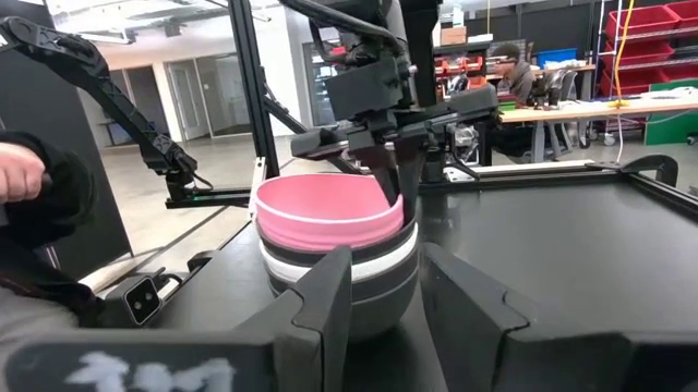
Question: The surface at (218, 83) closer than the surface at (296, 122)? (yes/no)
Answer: no

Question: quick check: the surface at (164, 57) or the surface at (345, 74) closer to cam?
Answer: Pretty sure it's the surface at (345, 74).

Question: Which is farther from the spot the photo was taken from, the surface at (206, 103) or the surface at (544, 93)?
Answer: The surface at (206, 103) is further.

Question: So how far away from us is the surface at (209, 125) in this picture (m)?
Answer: Maybe 5.25 metres.

